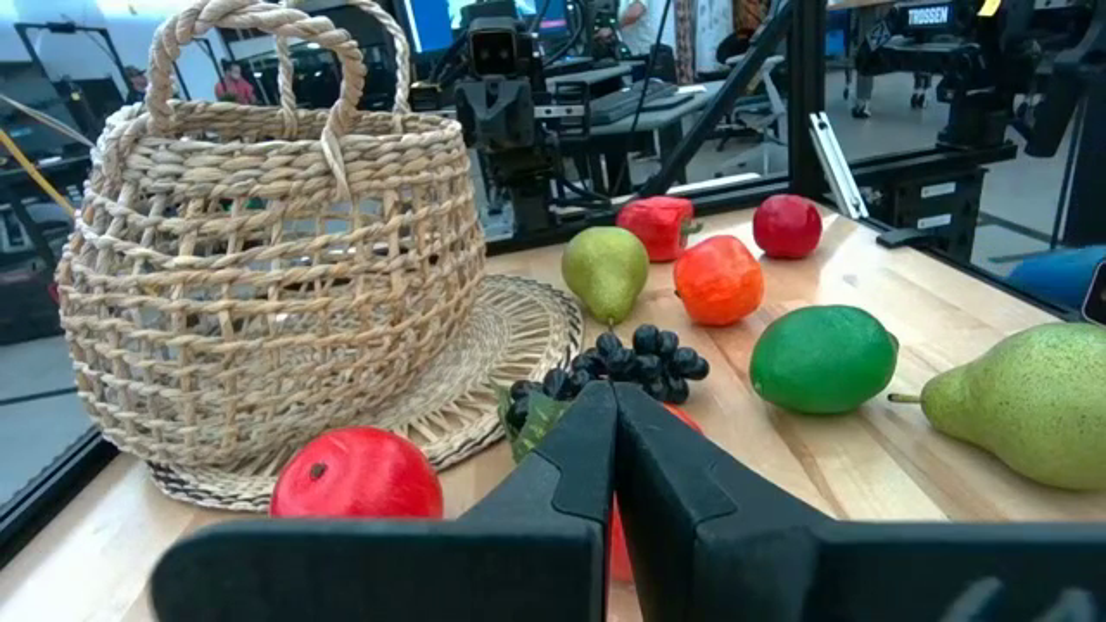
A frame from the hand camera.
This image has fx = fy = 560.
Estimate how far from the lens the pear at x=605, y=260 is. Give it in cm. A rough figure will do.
50 cm

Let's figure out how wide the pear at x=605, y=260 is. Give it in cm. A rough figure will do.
8 cm

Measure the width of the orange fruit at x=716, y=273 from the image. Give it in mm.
63 mm

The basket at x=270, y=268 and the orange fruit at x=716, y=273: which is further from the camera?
the orange fruit

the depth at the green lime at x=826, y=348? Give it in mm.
313 mm

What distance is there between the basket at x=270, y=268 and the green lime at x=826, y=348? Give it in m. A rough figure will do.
0.32 m

